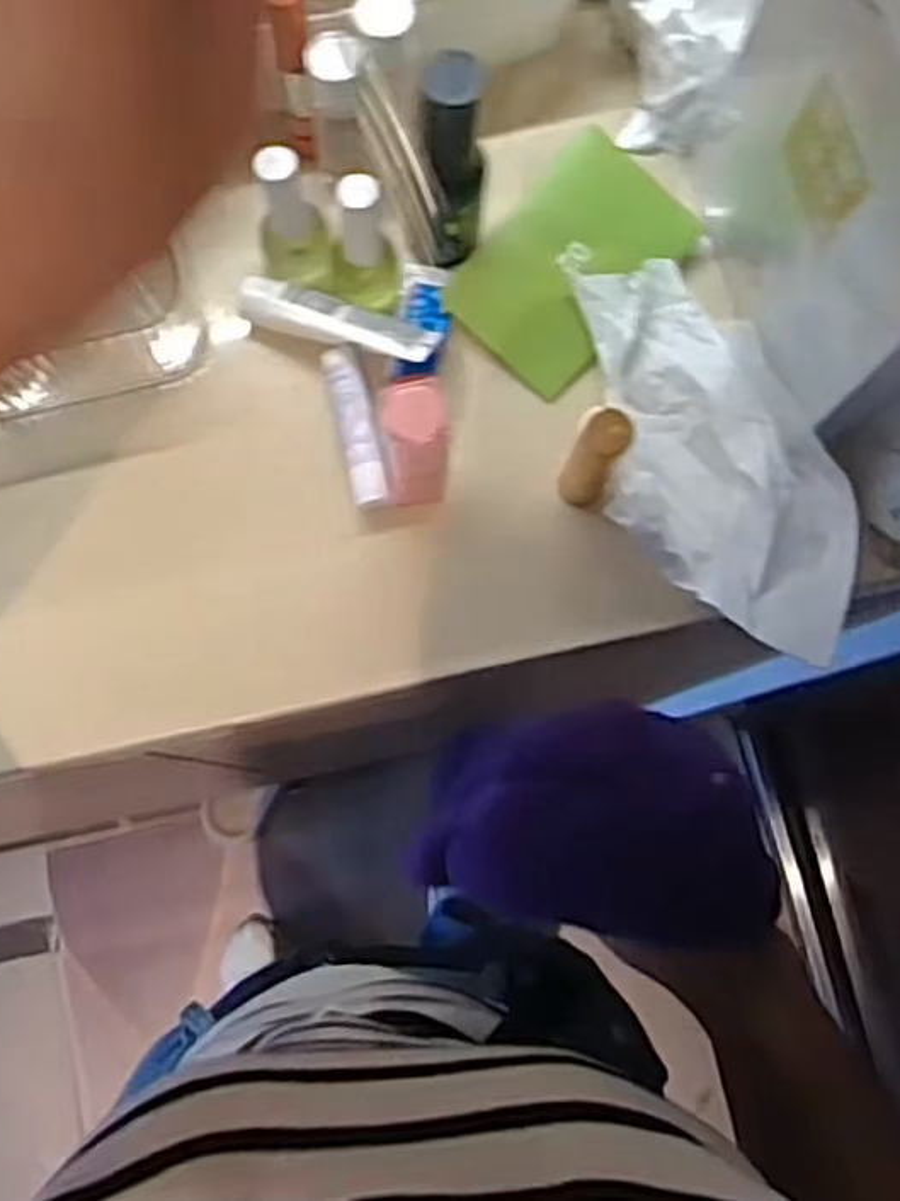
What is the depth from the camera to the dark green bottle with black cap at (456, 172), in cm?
41.8
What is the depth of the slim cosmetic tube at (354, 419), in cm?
45.1
